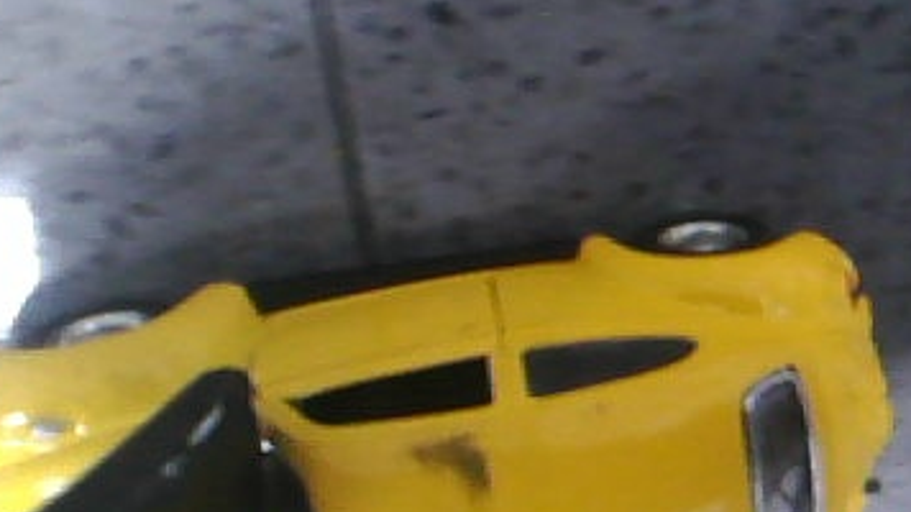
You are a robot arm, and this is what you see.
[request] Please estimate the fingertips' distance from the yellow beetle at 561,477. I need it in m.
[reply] roughly 0.009 m
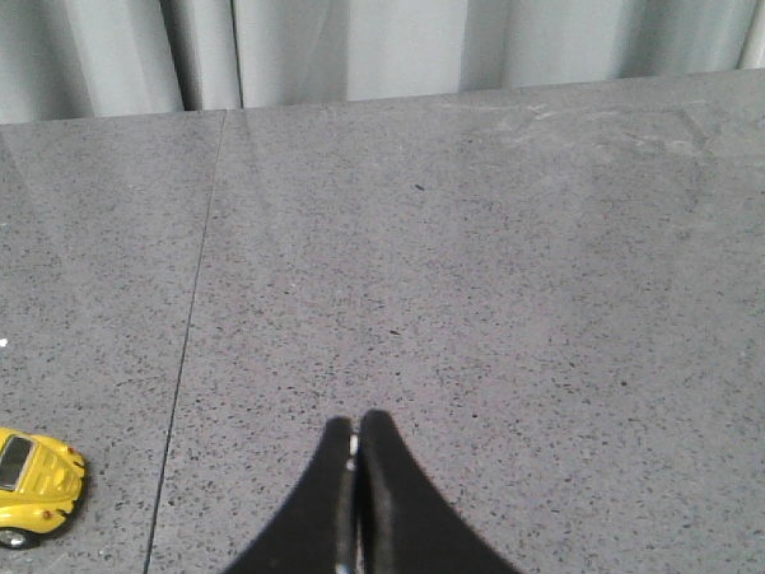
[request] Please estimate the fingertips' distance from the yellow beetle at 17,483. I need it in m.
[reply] roughly 0.210 m
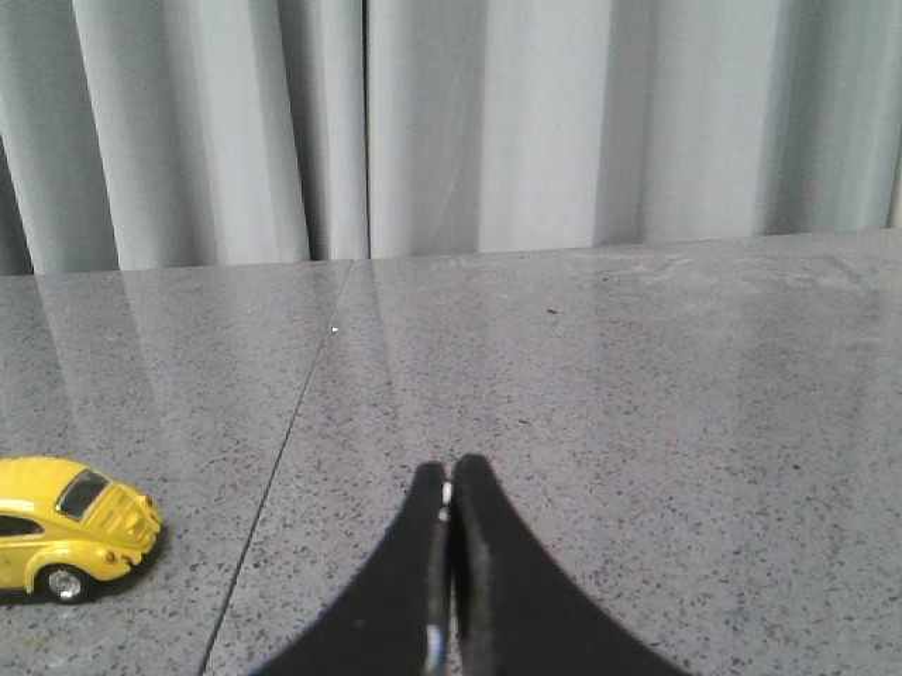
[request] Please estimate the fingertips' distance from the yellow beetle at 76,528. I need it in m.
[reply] roughly 0.192 m
